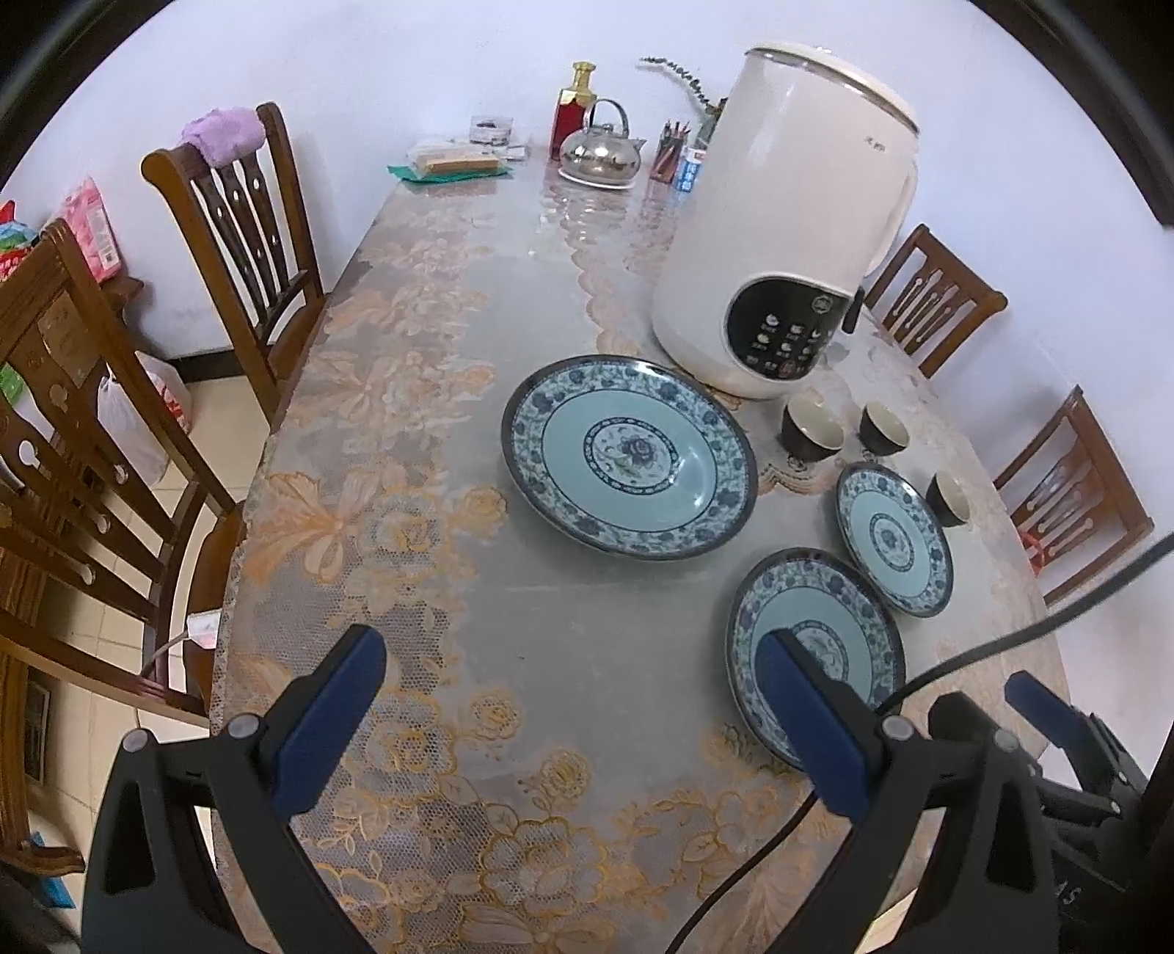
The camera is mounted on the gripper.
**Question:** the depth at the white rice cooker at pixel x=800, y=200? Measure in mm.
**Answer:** 218 mm.

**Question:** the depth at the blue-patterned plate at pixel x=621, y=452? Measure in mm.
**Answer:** 302 mm.

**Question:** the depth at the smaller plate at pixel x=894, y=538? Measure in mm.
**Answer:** 305 mm.

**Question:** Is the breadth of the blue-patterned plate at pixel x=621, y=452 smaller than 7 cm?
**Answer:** No.

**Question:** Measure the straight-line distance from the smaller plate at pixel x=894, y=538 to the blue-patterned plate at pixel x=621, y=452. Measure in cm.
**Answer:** 24.8 cm.

